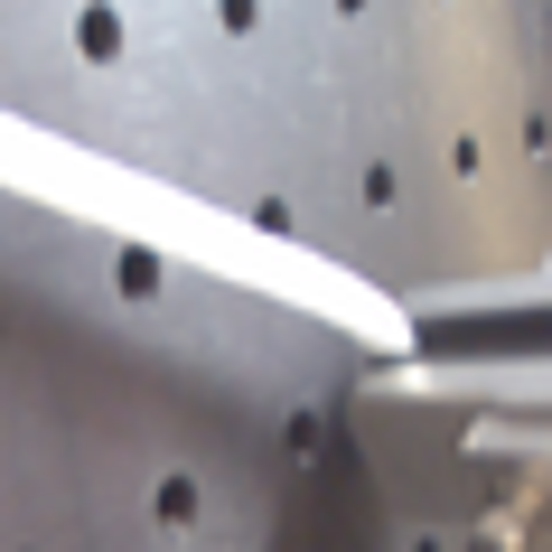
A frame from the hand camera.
the spot at 229,163 z-depth = 14 centimeters
range the spot at 229,163 to the spot at 116,266 = 2 centimeters
sensor-to-spot at 294,378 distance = 15 centimeters
